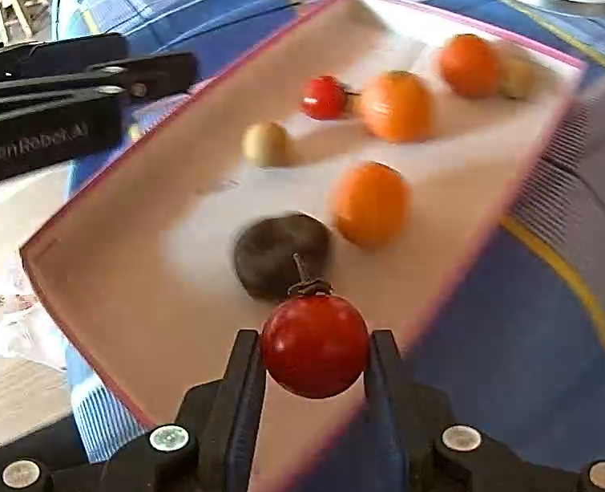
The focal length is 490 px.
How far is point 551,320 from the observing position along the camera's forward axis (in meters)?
0.193

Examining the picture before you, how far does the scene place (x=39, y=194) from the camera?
43.71 inches

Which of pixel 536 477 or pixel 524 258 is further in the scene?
pixel 524 258

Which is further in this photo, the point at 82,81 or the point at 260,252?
the point at 260,252

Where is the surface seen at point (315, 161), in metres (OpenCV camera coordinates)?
(0.007, -0.047, 0.275)

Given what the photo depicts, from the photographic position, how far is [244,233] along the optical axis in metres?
0.225

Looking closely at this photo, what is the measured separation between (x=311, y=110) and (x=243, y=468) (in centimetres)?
23.4

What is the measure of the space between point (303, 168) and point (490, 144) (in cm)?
10.8

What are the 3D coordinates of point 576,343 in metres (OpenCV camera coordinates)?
(0.117, 0.044, 0.185)

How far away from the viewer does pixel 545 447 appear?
0.551 feet

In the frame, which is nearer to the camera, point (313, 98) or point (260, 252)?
point (260, 252)

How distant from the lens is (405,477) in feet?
0.242

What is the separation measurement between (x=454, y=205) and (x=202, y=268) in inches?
5.18

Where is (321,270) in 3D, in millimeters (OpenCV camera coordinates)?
(9, 11, 222)

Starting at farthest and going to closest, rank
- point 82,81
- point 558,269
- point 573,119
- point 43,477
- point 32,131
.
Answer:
point 573,119
point 558,269
point 82,81
point 32,131
point 43,477

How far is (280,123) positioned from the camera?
298 millimetres

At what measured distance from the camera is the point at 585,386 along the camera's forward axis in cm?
17.7

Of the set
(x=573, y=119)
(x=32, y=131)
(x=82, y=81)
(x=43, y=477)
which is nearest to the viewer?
(x=43, y=477)

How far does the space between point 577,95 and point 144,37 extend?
343mm

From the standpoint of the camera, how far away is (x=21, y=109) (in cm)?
12.5

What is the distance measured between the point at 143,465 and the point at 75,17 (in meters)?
0.570

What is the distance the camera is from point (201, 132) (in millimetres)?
296
